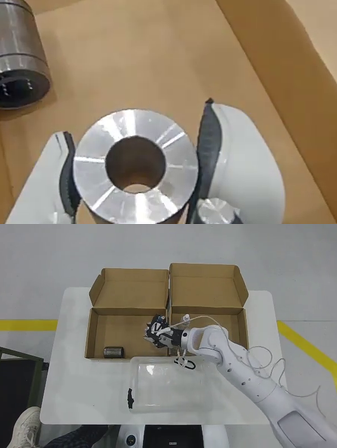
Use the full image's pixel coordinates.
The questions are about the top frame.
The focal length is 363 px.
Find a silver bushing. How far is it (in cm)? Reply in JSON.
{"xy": [132, 220], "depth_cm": 10.1}
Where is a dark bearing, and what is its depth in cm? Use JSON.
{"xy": [7, 52], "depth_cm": 23.8}
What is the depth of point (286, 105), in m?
0.257
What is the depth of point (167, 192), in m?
0.104
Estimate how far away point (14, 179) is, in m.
0.255
